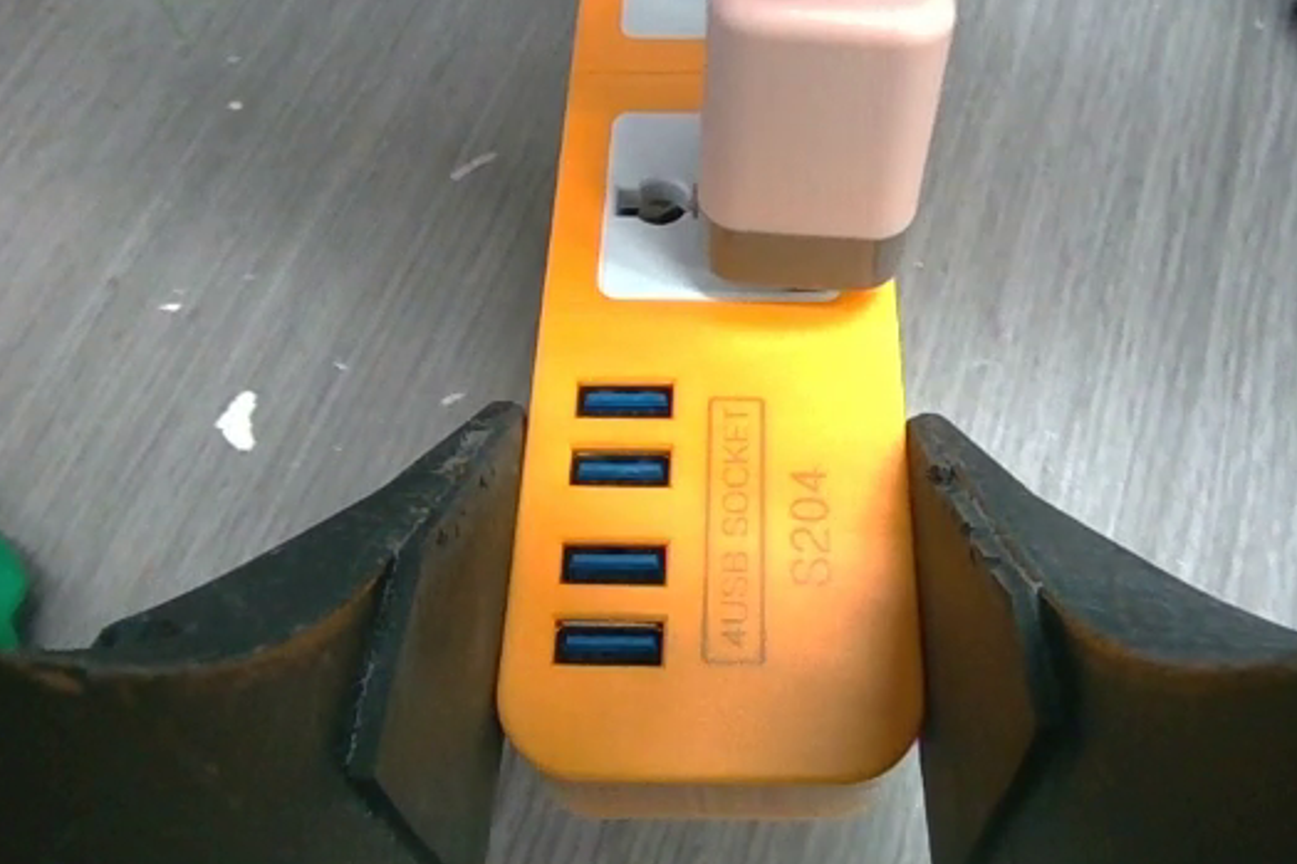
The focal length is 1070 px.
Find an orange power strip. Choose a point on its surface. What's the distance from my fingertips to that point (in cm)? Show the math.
Where the fingertips would meet: pixel (709, 438), depth: about 14.9 cm
Orange power strip: pixel (709, 637), depth: about 12.4 cm
Forward = object depth - fingertip depth = 12.4 - 14.9 = -2.5 cm
Right of the fingertips: about 0.0 cm
Down from the fingertips: about 2.0 cm
Straight-line distance = sqrt(forward^2 + right^2 + down^2) = sqrt((-2.5)^2 + 0.0^2 + 2.0^2) = 3.2 cm
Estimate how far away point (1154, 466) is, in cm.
19.4
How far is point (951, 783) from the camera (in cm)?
11.0
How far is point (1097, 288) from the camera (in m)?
0.209
